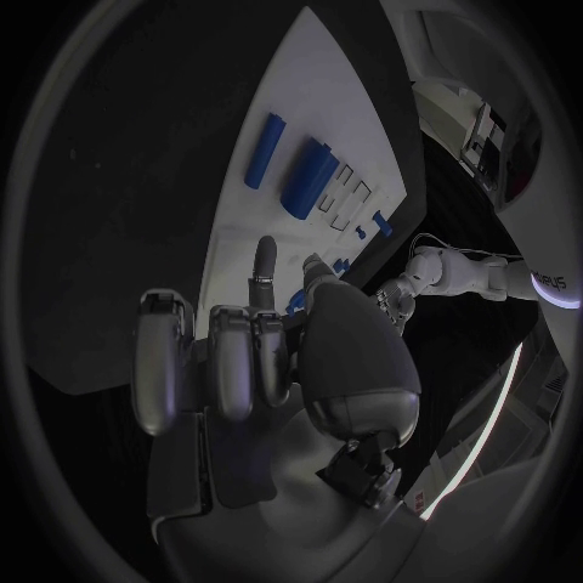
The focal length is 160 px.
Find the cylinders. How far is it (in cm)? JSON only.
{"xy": [310, 179], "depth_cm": 13.2}
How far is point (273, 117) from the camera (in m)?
0.093
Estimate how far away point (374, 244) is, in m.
0.428
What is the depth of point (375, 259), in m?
0.535
